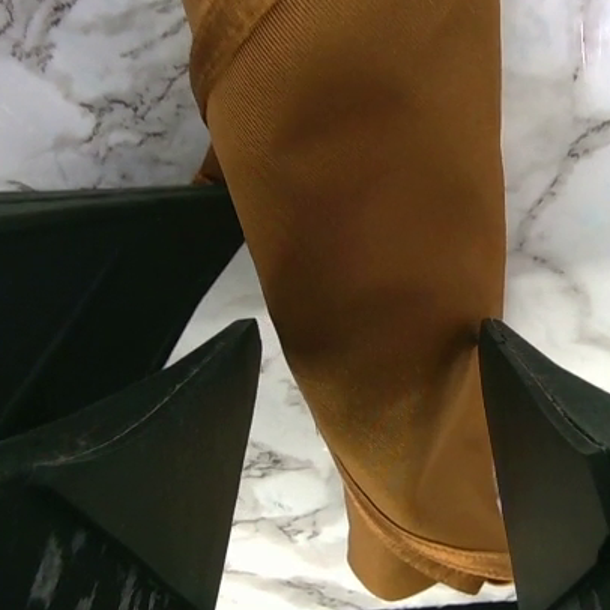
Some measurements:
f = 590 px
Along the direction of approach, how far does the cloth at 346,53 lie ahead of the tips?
15 millimeters
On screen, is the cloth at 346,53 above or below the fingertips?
above
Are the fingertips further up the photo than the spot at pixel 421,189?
no
